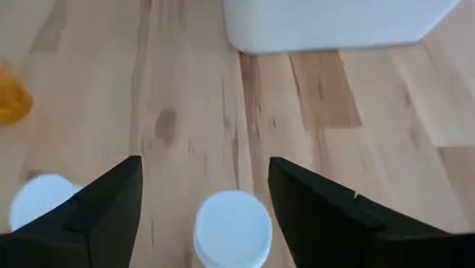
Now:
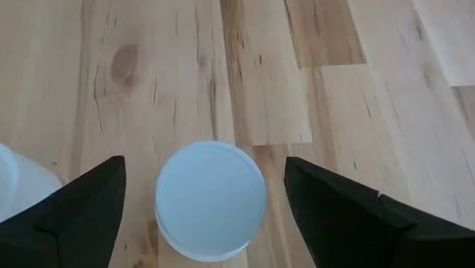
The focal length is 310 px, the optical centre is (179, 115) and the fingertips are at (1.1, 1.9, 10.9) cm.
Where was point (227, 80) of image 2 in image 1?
[247, 139]
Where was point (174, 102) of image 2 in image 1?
[205, 156]
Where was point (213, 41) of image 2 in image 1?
[236, 106]
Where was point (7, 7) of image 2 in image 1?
[74, 78]
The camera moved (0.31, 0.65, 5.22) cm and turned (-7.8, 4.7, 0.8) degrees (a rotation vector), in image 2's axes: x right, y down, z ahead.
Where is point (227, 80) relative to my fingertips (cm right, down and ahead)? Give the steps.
Match in image 1: (247, 139)
Lens distortion: small
Without the rotation = (247, 139) rotated by (7.8, -4.7, -0.8) degrees = (221, 96)
Shift in y = 96 - 80 = 16 px
Pixels from centre = 96 - 115 = -19 px
Depth = (focal length * move down - pixels from centre * move ahead) / shift = (310 * 0.65 - (-19) * 5.22) / 16 = (201.5 - (-99.18)) / 16 = 300.68 / 16 = 18.8 cm
Right of the camera = (x - centre x) * depth / focal length = (227 - 179) * 18.8 / 310 = 2.9 cm
Down from the camera = (y - centre y) * depth / focal length = (80 - 115) * 18.8 / 310 = -2.1 cm
From the fingertips = (right, down, depth) - fingertips = (2.9, -2.1, 18.8) - (1.1, 1.9, 10.9) = (1.8, -4.0, 7.9) cm
Would the fingertips close on that exact spot? no
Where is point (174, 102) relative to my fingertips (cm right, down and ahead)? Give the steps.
Match in image 1: (205, 156)
Lens distortion: small
Without the rotation = (205, 156) rotated by (7.8, -4.7, -0.8) degrees = (180, 113)
Shift in y = 113 - 102 = 11 px
Pixels from centre = 113 - 115 = -2 px
Depth = (focal length * move down - pixels from centre * move ahead) / shift = (310 * 0.65 - (-2) * 5.22) / 11 = (201.5 - (-10.44)) / 11 = 211.94 / 11 = 19.3 cm
Right of the camera = (x - centre x) * depth / focal length = (174 - 179) * 19.3 / 310 = -0.3 cm
Down from the camera = (y - centre y) * depth / focal length = (102 - 115) * 19.3 / 310 = -0.8 cm
From the fingertips = (right, down, depth) - fingertips = (-0.3, -0.8, 19.3) - (1.1, 1.9, 10.9) = (-1.4, -2.7, 8.4) cm
Would the fingertips close on that exact spot? no
